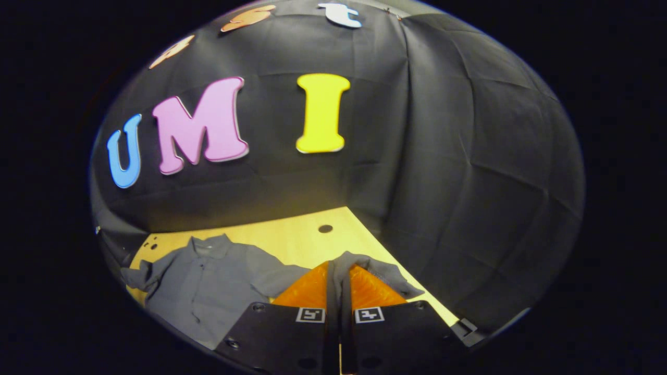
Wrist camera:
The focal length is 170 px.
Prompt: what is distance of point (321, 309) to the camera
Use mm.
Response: approximately 65 mm

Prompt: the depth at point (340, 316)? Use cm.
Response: approximately 6.7 cm

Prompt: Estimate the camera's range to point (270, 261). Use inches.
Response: approximately 16.1 in

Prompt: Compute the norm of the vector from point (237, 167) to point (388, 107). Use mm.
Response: approximately 599 mm

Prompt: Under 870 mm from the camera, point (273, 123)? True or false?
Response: true

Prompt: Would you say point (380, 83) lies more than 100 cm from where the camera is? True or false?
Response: false

